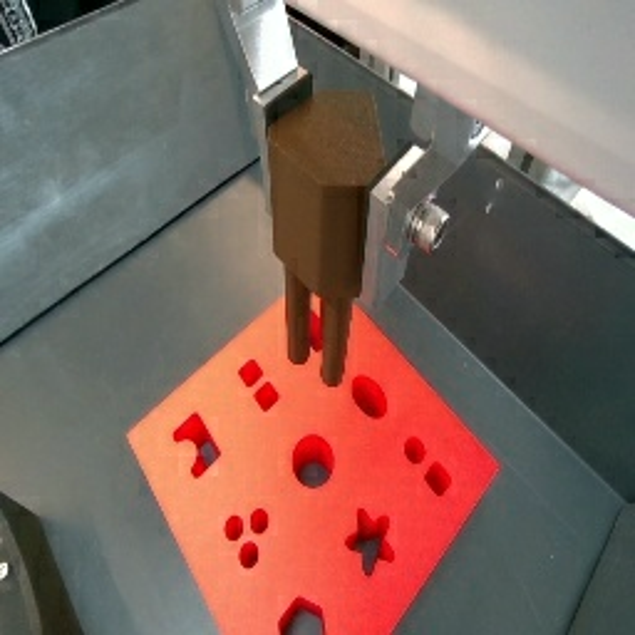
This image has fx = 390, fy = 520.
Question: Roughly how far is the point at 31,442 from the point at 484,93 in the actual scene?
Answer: 45.9 centimetres

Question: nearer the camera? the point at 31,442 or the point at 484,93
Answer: the point at 484,93

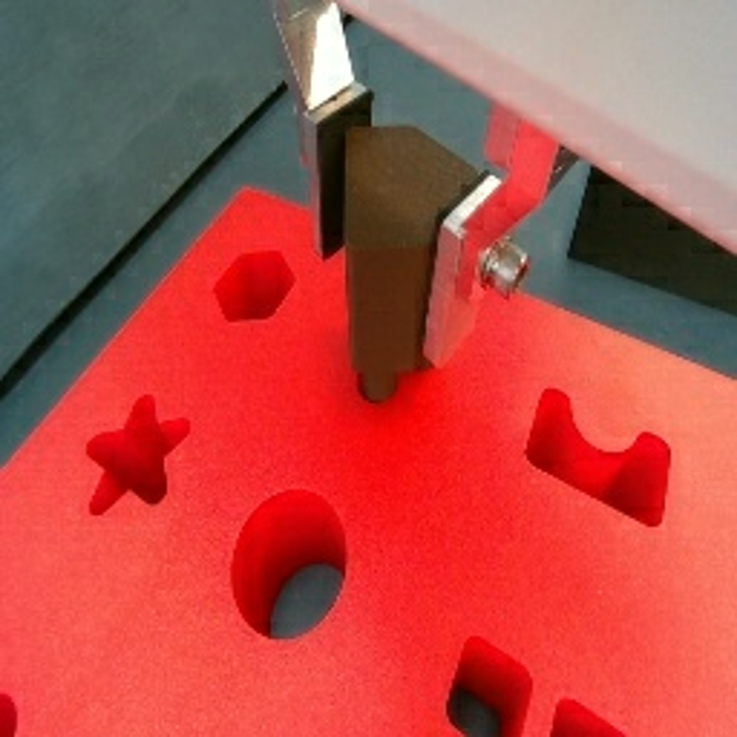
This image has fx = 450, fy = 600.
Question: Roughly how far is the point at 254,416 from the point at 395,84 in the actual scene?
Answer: 29.1 centimetres

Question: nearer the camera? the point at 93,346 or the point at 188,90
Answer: the point at 93,346

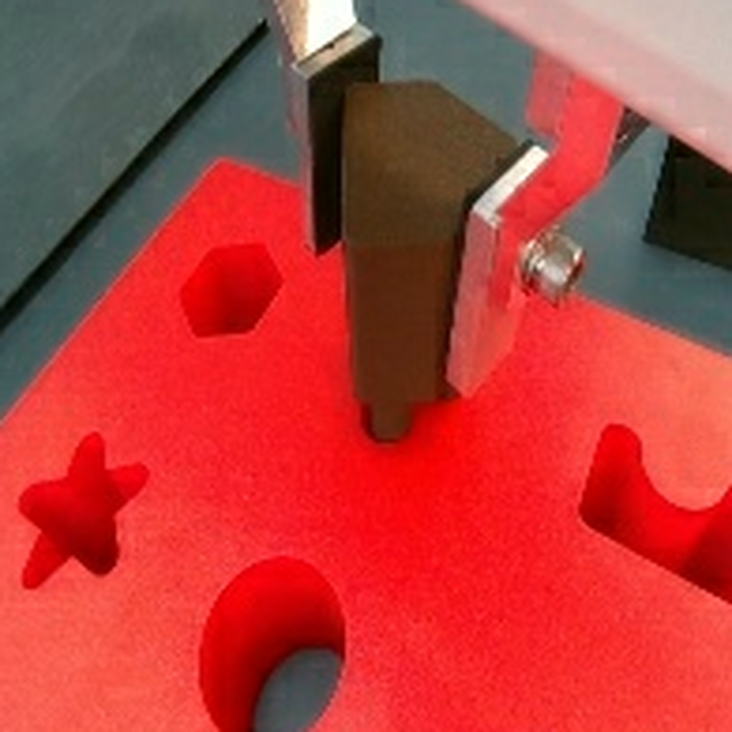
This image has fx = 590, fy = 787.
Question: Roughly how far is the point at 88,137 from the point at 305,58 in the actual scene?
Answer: 24.2 centimetres

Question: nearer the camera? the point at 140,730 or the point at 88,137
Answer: the point at 140,730

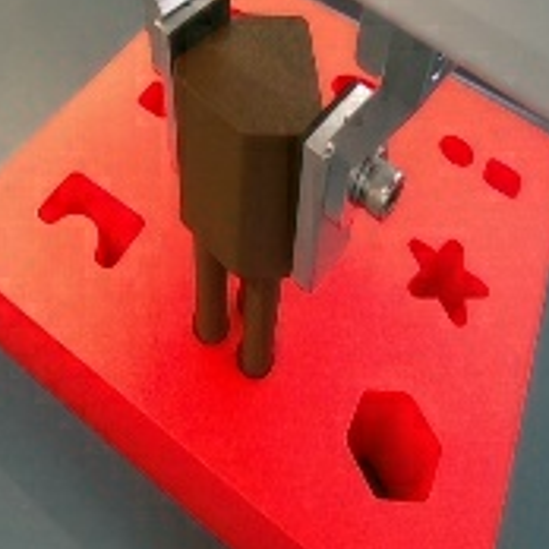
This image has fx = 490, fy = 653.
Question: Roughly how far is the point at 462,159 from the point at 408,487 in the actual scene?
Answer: 14.3 centimetres

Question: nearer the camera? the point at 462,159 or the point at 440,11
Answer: the point at 440,11

